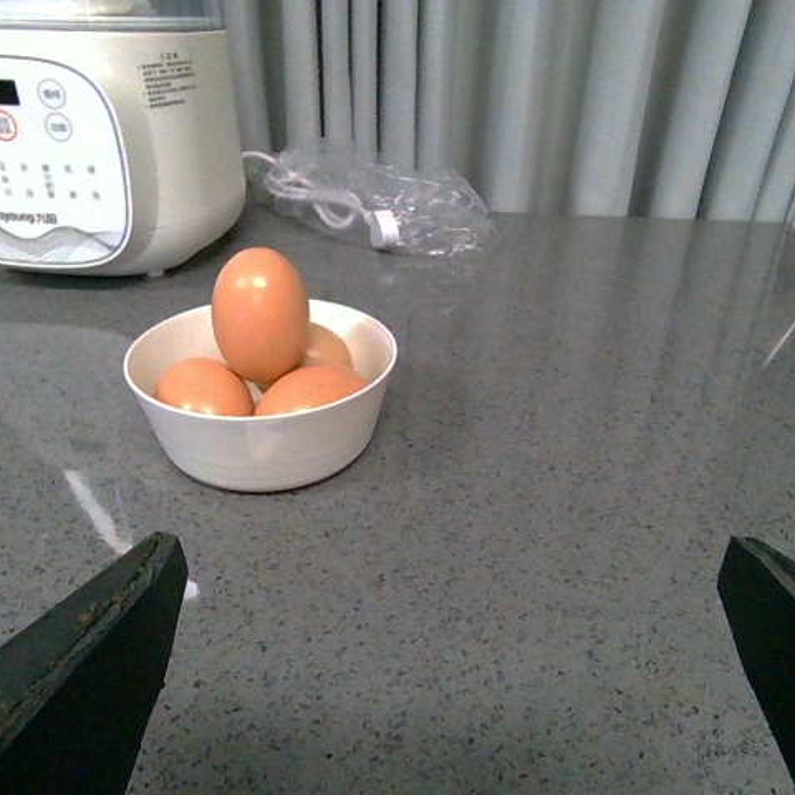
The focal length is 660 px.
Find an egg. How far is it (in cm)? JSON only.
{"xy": [259, 307], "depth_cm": 27.6}
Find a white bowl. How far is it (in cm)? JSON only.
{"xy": [284, 451], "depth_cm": 26.1}
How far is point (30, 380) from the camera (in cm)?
36.6
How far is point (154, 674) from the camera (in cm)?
9.1
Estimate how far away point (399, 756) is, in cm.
18.4
